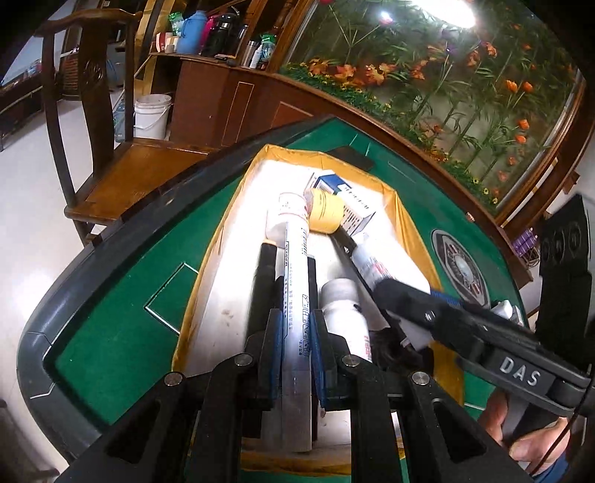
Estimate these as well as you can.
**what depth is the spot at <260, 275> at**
15.5cm

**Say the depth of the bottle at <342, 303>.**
14.7cm

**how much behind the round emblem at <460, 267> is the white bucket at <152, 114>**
86.1cm

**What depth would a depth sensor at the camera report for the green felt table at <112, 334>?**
9.9cm

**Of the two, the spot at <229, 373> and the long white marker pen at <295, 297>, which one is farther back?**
the long white marker pen at <295, 297>

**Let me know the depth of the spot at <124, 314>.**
11.1cm

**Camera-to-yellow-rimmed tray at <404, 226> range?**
24.5cm

